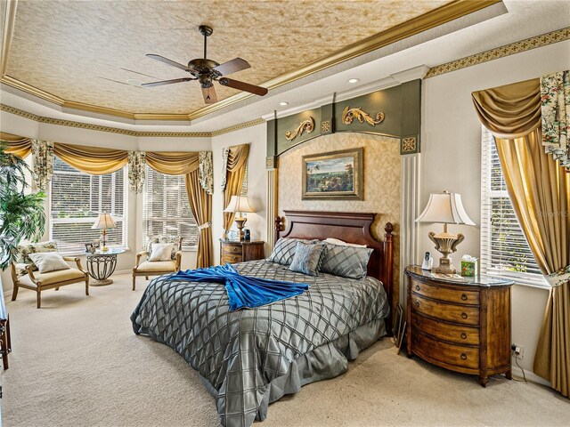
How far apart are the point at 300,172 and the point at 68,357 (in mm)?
3519

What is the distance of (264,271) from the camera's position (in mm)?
3814

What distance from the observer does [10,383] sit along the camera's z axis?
2592mm

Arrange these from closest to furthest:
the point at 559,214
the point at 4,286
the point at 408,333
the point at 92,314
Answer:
1. the point at 559,214
2. the point at 408,333
3. the point at 92,314
4. the point at 4,286

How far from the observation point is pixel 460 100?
10.5 ft

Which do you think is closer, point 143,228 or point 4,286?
point 4,286

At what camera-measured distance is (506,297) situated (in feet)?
8.88

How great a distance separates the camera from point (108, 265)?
6223mm

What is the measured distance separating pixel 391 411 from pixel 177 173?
18.4 feet

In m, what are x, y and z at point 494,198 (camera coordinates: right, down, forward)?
(1.97, -0.14, 3.02)

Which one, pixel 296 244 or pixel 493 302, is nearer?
pixel 493 302

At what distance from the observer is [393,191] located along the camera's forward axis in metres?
3.75

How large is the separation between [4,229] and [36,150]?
2030 mm

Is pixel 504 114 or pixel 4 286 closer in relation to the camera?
pixel 504 114

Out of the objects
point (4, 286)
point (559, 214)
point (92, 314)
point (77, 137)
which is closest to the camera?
point (559, 214)

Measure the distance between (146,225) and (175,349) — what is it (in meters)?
4.19

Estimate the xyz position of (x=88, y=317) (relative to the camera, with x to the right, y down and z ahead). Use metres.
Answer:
(-2.53, 1.33, 4.14)

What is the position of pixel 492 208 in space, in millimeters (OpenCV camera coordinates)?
(1954, -46, 3021)

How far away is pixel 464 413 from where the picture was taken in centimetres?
228

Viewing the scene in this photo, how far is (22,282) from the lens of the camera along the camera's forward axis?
15.0 ft

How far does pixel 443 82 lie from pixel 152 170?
5.54 metres

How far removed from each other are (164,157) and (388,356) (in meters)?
5.46

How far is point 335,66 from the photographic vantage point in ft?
11.8
